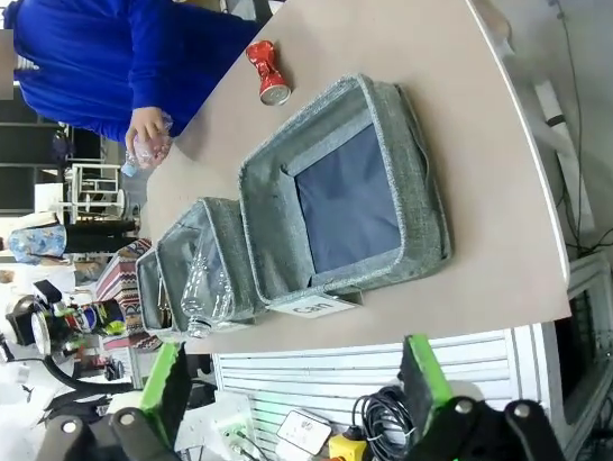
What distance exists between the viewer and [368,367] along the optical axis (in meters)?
0.717

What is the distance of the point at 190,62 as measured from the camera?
948 millimetres

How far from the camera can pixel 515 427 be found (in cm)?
8.5

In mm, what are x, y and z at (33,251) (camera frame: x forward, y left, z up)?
(3742, 2997, -231)

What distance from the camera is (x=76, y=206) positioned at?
4.838 meters

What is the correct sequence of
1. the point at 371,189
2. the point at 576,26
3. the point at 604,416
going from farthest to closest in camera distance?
the point at 576,26, the point at 604,416, the point at 371,189

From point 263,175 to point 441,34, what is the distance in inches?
13.61

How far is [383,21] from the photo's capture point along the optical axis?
0.486 m

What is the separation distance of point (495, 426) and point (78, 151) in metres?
6.332

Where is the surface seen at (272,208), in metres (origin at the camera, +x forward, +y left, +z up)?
(0.643, 0.054, 0.035)

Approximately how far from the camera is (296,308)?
22.55 inches

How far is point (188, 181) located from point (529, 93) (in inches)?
44.06

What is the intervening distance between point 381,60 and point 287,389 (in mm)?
753

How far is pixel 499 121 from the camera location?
0.375 m

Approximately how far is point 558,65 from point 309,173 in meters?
1.044

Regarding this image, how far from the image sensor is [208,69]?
38.77 inches

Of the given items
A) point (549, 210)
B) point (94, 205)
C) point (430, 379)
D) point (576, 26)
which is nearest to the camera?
point (430, 379)

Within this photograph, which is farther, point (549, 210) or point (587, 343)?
point (587, 343)

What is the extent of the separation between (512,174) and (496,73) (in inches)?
4.25

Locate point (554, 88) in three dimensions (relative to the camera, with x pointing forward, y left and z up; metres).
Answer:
(1.095, -0.812, 0.460)

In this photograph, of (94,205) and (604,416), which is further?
(94,205)

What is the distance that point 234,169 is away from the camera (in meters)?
0.817

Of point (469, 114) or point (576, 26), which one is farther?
point (576, 26)
